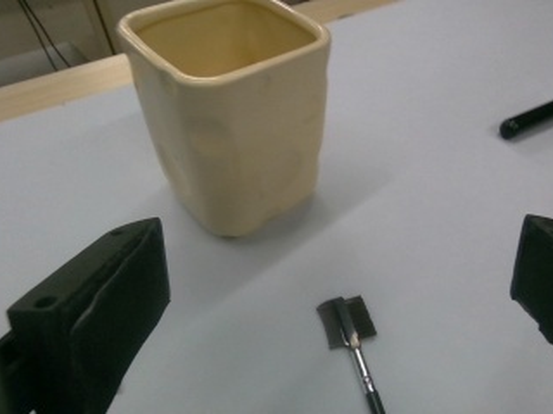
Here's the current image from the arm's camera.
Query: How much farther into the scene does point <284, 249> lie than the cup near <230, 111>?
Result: The gap is 0.069 m.
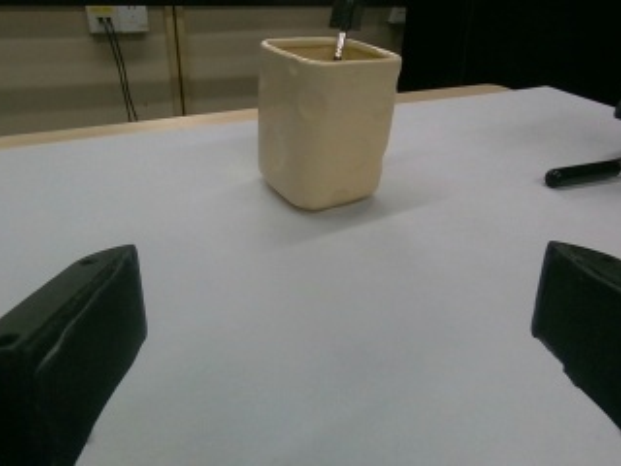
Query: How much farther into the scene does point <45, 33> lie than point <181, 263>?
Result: The gap is 0.911 m.
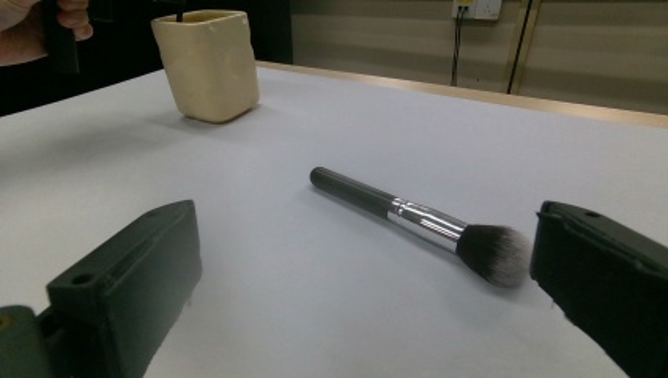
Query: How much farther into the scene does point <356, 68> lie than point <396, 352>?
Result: The gap is 1.489 m.
